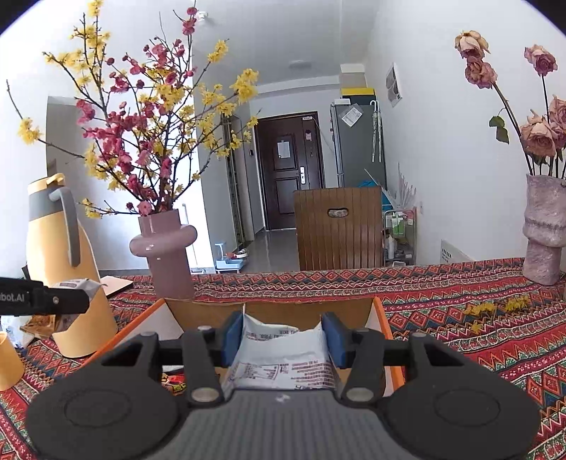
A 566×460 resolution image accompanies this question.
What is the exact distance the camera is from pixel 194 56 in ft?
7.565

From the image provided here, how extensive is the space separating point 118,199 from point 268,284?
10.313 ft

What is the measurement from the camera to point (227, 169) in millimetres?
3443

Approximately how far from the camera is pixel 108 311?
40.1cm

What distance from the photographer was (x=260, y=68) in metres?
3.224

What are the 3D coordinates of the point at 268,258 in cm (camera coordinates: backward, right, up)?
(-335.2, -19.0, -4.1)

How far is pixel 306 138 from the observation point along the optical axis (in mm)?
4380

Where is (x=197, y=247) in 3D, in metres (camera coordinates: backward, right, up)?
(-2.914, -0.991, 0.089)

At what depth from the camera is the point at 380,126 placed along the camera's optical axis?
8.454 ft

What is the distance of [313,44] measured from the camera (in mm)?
2478

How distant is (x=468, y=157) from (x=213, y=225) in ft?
8.719

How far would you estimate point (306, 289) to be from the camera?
0.552 metres

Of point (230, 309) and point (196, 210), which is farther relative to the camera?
point (196, 210)

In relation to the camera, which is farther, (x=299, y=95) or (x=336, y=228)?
(x=299, y=95)

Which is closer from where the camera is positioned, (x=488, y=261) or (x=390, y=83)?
(x=488, y=261)

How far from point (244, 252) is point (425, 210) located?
2.440m

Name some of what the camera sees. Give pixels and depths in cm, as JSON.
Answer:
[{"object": "tabletop", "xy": [460, 301], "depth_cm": 40.0}, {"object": "open box", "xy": [380, 311], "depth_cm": 28.9}]

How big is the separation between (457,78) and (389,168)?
176.8 cm
